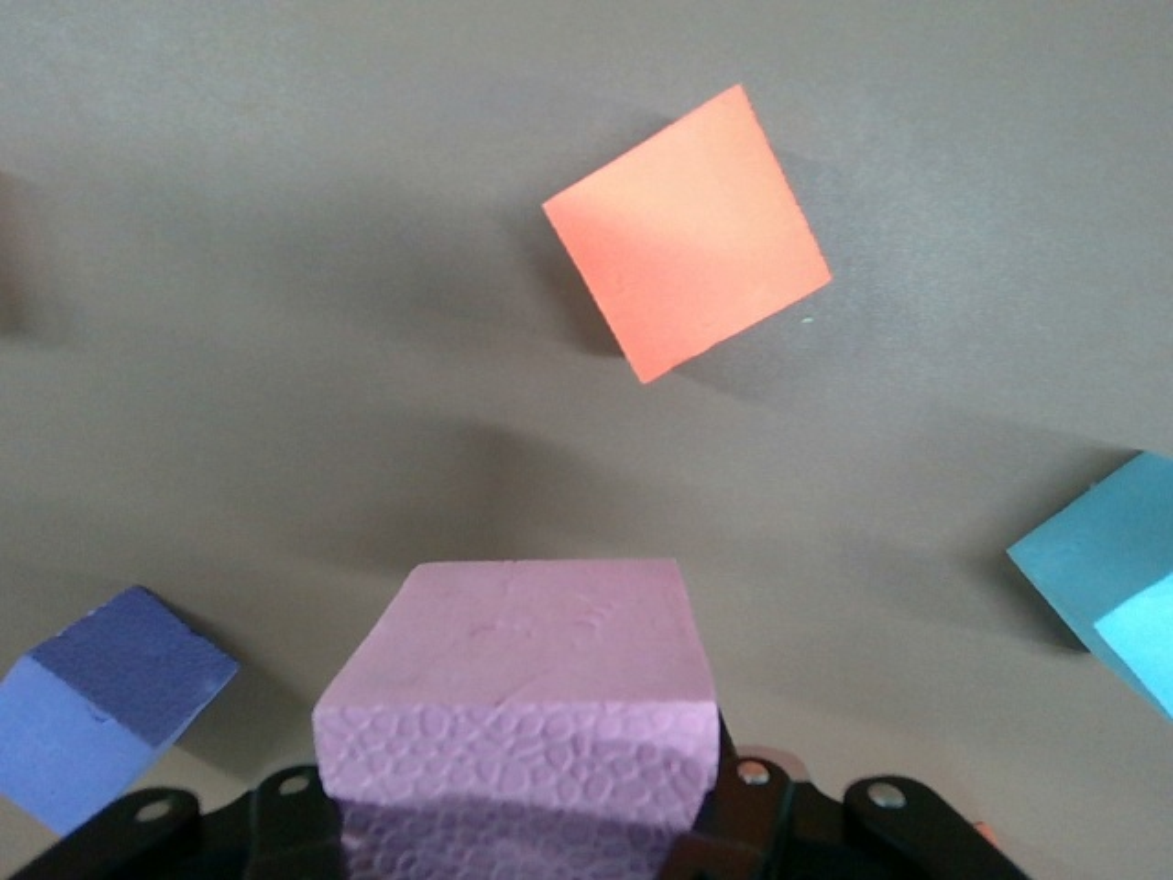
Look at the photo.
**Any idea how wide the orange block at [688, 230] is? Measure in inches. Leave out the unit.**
2.4

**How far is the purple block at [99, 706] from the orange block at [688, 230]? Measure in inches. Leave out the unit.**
10.4

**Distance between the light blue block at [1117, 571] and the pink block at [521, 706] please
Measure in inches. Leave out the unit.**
8.3

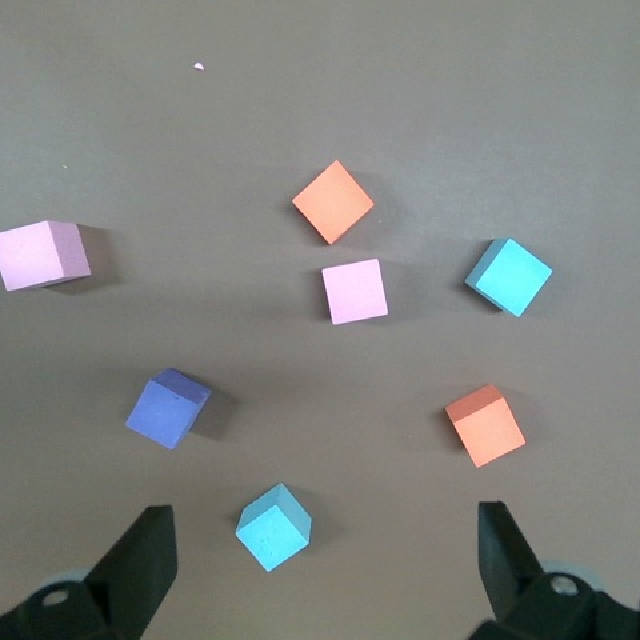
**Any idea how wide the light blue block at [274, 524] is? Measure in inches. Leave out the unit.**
3.1

